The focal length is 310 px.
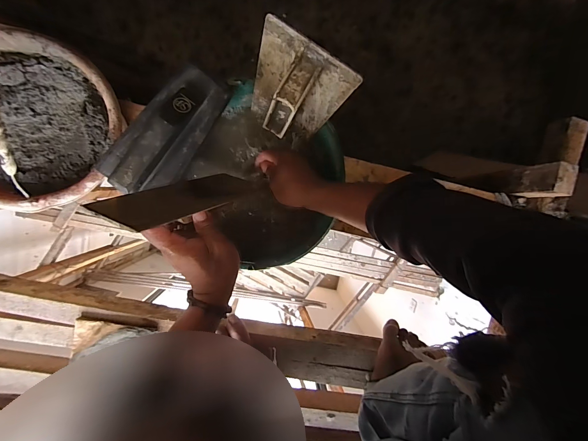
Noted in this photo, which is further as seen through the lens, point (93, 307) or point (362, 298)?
point (362, 298)

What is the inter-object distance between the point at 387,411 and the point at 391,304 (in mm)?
2452

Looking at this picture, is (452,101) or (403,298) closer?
(452,101)

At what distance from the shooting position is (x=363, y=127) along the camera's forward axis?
154.8cm

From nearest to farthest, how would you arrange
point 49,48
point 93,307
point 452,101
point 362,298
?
point 49,48 < point 93,307 < point 452,101 < point 362,298

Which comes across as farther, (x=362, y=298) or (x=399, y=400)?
(x=362, y=298)

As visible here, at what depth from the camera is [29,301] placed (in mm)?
518

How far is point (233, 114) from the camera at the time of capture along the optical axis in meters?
0.48

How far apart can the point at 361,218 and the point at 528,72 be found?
1.95m

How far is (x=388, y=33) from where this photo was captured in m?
1.50

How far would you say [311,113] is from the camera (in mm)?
418

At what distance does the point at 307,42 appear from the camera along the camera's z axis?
0.32 meters

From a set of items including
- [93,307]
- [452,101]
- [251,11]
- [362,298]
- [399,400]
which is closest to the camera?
[399,400]

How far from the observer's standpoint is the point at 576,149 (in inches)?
24.08

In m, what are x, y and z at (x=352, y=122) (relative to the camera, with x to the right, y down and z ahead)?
(0.292, -0.491, 1.541)

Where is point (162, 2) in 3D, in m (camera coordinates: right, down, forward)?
(-0.629, -1.048, 1.477)

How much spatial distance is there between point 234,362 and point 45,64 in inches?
19.09

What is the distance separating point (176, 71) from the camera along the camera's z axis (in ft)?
4.91

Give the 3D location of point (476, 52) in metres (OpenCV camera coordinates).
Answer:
(0.904, -0.835, 1.524)

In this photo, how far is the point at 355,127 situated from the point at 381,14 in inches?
21.58

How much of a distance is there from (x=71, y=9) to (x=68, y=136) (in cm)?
142.9

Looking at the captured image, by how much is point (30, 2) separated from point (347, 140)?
1533mm

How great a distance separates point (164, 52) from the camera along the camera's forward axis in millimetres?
1480
